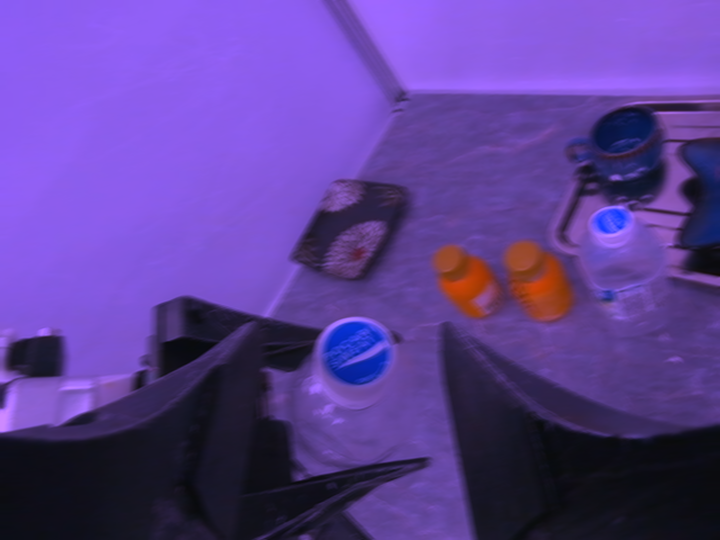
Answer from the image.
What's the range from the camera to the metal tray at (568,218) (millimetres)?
around 588 millimetres
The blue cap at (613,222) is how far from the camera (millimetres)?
around 353 millimetres
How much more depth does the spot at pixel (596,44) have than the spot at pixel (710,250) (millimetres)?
around 144 millimetres
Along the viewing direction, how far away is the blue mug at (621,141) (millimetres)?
around 570 millimetres
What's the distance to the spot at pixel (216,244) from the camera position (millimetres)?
around 801 millimetres
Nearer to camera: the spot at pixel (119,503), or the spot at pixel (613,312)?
the spot at pixel (119,503)
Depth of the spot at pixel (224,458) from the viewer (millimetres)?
around 104 millimetres
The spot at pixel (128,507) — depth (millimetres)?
around 62 millimetres
